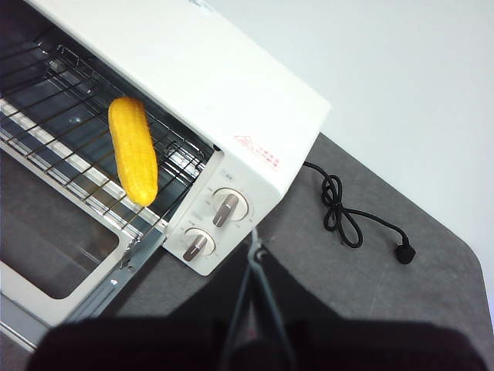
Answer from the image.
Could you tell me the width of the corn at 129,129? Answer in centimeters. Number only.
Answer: 3.8
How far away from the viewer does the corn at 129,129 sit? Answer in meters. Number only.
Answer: 0.363
